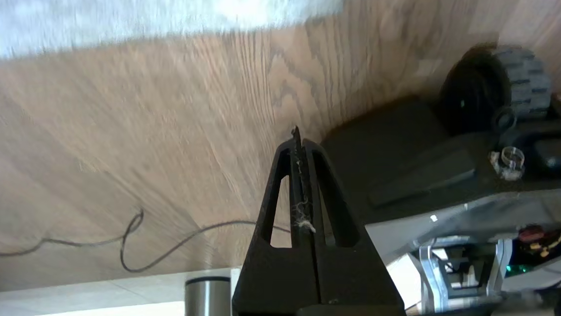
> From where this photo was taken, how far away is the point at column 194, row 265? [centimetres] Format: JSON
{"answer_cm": 115.8}
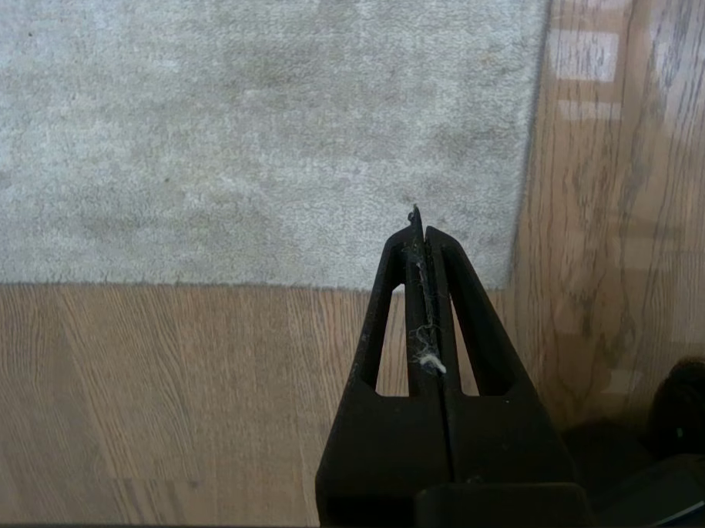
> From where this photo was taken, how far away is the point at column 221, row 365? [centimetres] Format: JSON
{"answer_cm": 57.1}
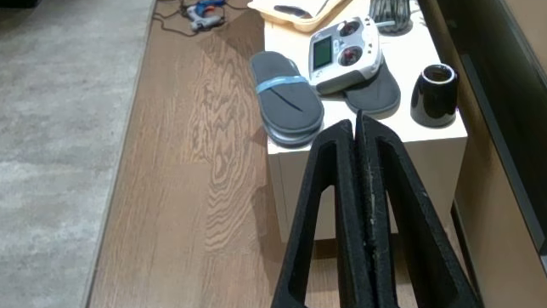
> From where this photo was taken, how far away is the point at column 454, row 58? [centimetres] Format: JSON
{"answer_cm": 121.1}
